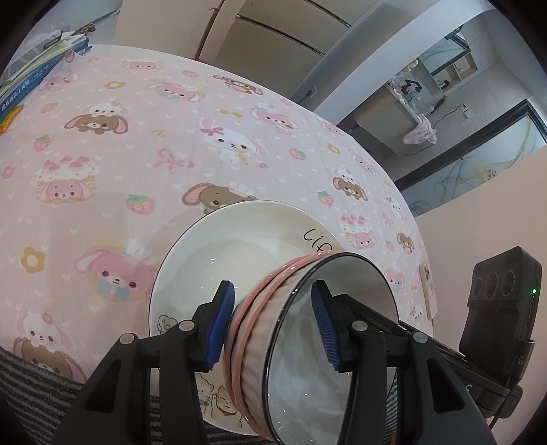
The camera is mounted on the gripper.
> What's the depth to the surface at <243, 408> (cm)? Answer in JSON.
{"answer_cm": 6.9}
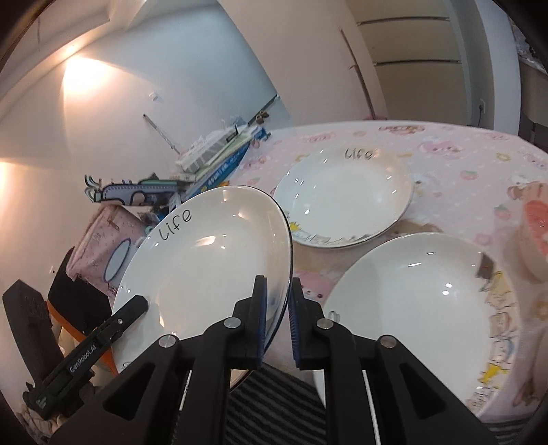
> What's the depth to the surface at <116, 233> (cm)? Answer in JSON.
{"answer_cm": 39.2}
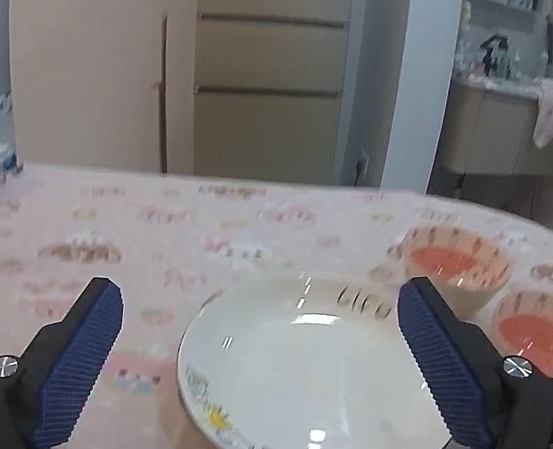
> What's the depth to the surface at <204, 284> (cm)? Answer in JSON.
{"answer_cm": 42.3}
